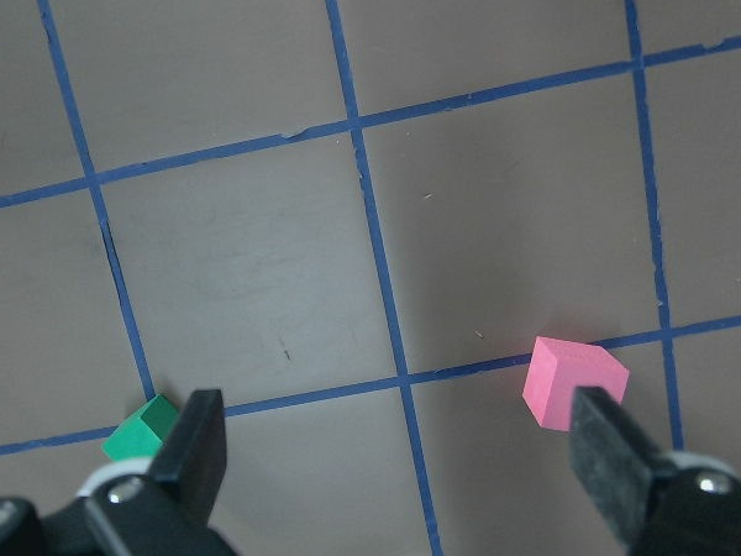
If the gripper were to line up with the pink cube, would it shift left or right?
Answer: Right
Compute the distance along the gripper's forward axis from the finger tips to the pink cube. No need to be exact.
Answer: 29 cm
